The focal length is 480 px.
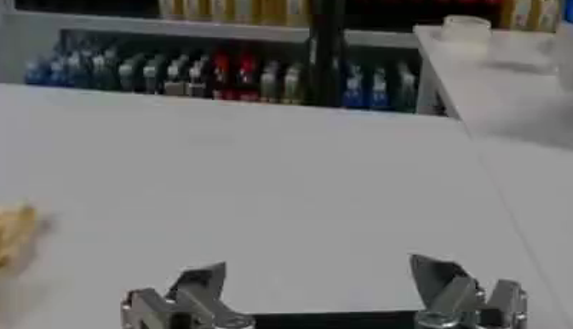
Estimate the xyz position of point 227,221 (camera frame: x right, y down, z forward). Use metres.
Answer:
(-0.051, 0.049, 0.416)

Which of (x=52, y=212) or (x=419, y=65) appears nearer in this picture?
(x=52, y=212)

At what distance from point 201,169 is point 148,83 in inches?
40.95

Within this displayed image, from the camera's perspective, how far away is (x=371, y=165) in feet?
1.692

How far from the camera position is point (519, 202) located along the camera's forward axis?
45.5 centimetres

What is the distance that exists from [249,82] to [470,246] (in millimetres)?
1099

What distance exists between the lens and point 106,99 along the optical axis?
657mm

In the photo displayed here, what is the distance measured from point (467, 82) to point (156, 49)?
113.2 cm

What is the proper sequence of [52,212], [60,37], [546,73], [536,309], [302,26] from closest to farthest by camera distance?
[536,309]
[52,212]
[546,73]
[302,26]
[60,37]

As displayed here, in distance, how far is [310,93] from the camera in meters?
1.370

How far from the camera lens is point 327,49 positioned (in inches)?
49.55

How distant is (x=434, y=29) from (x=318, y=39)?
300 mm

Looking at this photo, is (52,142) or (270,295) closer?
(270,295)

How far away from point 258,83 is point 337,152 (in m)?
0.941

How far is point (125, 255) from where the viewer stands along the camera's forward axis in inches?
14.73

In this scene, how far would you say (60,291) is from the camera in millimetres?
338

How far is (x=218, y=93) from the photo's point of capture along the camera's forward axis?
1.435 meters

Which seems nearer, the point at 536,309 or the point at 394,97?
the point at 536,309

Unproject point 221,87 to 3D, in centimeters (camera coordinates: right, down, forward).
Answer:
(-19.2, -22.8, 143.0)

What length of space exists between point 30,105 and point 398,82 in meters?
1.025

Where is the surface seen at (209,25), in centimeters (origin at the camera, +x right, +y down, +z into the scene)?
(-21.1, -38.7, 133.5)

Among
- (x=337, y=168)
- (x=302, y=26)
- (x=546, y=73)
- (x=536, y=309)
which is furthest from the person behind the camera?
(x=302, y=26)

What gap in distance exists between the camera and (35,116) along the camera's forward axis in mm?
600
